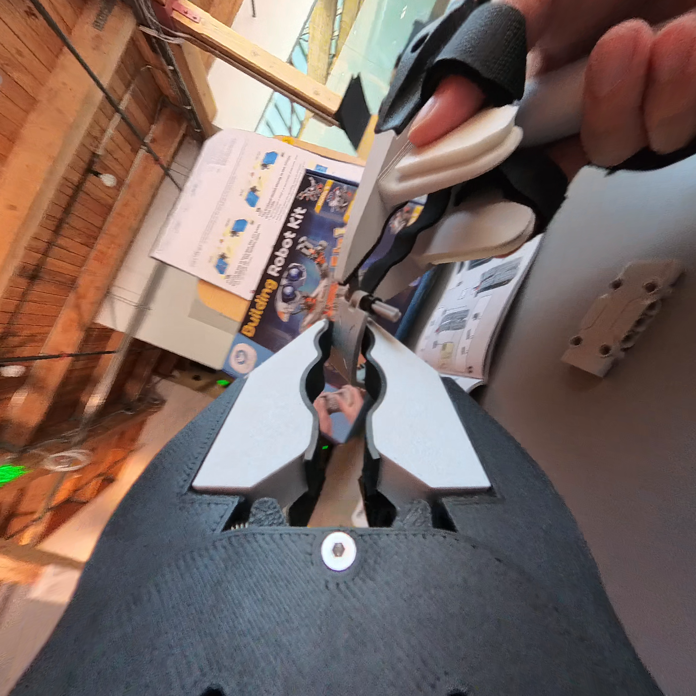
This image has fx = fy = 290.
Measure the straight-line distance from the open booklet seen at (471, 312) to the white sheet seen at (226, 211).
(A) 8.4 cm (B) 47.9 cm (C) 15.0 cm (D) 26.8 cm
B

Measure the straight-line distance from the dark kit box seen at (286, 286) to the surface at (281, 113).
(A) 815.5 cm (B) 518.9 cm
B

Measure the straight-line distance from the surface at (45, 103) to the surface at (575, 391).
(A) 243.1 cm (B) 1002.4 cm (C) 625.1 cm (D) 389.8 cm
D

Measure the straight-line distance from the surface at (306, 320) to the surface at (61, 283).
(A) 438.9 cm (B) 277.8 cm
A

